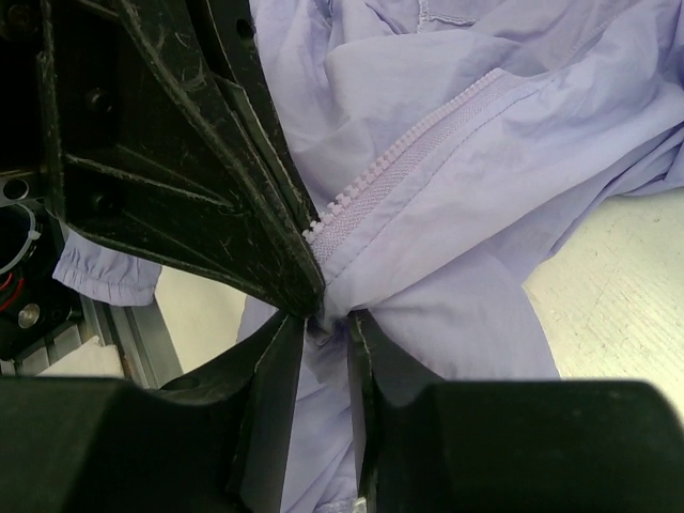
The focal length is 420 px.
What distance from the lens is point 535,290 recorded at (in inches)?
9.37

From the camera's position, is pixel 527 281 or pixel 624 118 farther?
pixel 527 281

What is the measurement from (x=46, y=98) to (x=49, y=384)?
10.5cm

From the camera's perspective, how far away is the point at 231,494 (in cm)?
7.2

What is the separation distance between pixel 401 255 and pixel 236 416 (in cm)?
9.3

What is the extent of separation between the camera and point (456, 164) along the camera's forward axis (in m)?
0.164

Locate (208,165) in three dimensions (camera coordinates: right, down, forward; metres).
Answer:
(-0.035, -0.026, 0.111)

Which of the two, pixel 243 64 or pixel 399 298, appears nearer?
pixel 243 64

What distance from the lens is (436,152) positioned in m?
0.161

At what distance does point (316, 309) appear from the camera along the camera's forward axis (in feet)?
0.416

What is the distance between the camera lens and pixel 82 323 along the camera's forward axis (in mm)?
320

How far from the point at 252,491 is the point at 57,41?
11.1 centimetres

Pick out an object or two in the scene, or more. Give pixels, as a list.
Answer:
- zipper teeth (402,144)

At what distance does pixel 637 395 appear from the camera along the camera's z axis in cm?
3.4

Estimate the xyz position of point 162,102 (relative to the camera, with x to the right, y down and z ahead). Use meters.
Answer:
(-0.047, -0.042, 0.108)

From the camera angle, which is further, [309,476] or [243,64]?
[309,476]

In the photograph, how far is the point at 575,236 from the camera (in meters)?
0.243

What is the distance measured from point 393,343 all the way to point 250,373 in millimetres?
37
